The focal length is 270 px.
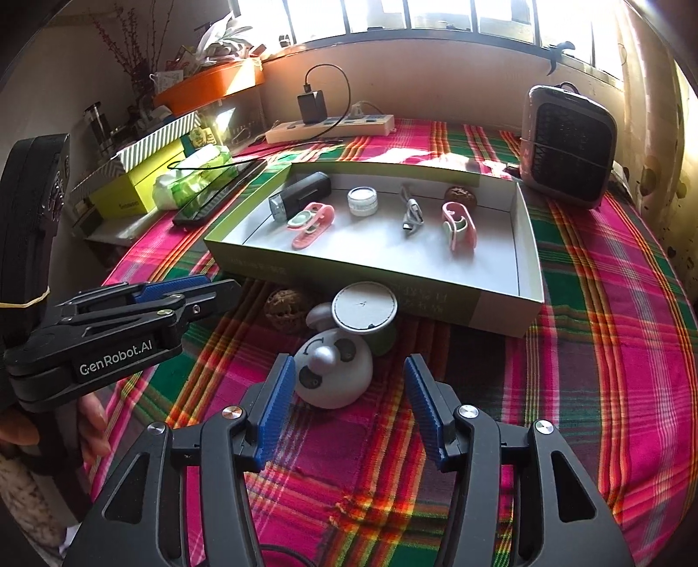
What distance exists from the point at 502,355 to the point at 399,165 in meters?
0.191

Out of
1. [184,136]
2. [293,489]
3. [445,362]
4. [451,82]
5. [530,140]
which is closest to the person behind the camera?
[293,489]

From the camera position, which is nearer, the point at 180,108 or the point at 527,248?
the point at 527,248

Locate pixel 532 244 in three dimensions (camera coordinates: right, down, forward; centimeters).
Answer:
(12.3, -3.2, 14.5)

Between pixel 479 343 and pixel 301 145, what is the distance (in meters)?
0.442

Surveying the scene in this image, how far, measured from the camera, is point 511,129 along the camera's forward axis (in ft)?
1.349

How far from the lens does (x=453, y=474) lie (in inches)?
3.98

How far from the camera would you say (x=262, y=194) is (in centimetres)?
24.8

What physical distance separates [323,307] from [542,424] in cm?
12.1

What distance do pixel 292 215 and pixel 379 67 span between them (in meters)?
0.468

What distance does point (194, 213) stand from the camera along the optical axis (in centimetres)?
30.4

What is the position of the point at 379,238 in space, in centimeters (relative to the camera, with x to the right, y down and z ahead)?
(2.7, -4.5, 21.7)

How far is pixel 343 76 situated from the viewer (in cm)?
46.5

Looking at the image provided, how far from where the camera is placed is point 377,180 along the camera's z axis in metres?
0.255

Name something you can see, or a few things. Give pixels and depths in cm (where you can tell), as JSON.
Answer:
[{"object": "shallow green-walled box", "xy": [349, 273], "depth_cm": 15.3}, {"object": "round white-lidded pot", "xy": [364, 308], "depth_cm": 13.6}, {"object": "small heater", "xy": [567, 144]}, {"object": "panda-faced dome", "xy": [336, 380], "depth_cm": 12.8}]

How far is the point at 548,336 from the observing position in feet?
0.448

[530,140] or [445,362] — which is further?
[530,140]

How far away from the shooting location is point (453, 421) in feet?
0.238
